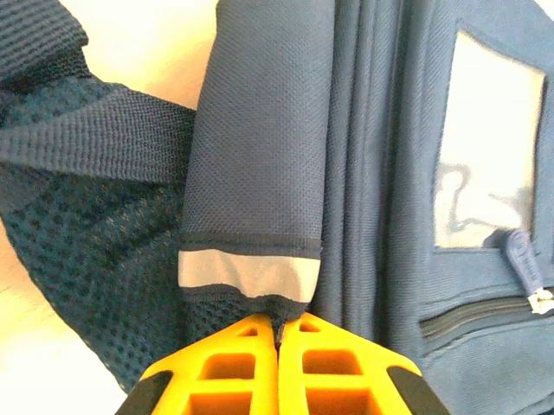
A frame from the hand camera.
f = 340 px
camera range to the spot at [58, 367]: 10.3 centimeters.
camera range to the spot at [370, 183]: 12.3 centimeters.
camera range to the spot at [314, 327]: 8.0 centimeters.
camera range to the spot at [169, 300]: 9.7 centimeters.
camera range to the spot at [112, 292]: 9.1 centimeters.
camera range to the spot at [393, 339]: 12.9 centimeters.
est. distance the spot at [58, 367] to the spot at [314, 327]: 8.2 centimeters.
